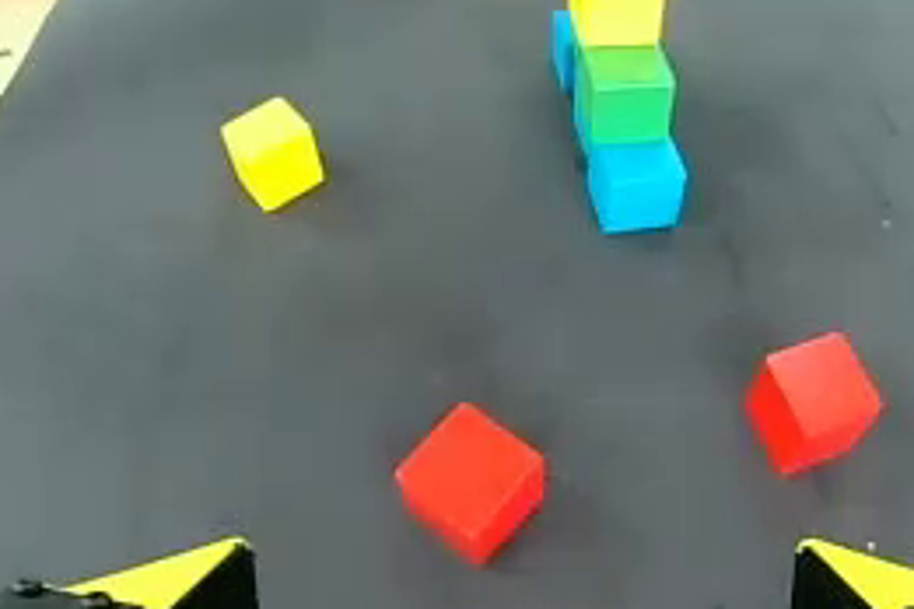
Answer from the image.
Input: The green cube @ (625, 82) lands on which side, left or right, if the image is flipped side-to-side?
A. left
B. right
Output: A.
Input: In pixel coordinates, is x of the red cube @ (471, 477) minus x of the blue cube @ (635, 176) negative or positive?
A. positive
B. negative
Output: B.
Input: If a vertical crop line were drawn between the red cube @ (471, 477) and the green cube @ (625, 82), which side, right or left, should you keep to retain the red cube @ (471, 477)?
A. left
B. right
Output: A.
